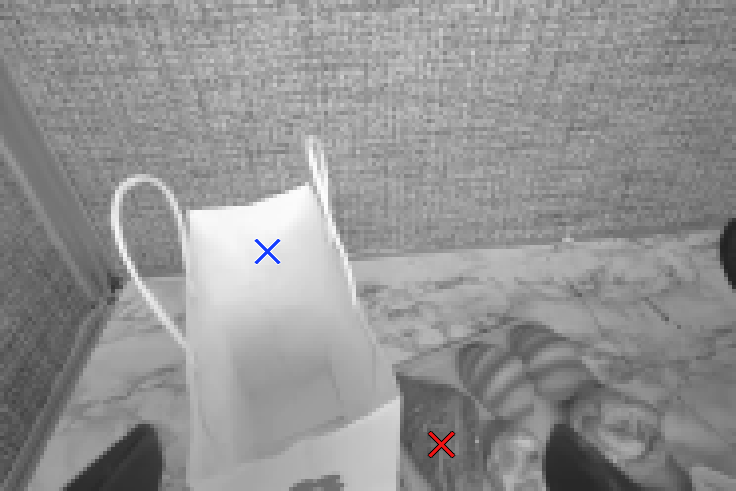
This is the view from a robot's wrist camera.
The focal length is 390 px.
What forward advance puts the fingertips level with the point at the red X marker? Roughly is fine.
20cm

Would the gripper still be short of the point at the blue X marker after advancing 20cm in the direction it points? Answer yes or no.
yes

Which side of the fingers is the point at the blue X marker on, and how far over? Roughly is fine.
7cm to the left

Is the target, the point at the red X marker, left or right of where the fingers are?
right

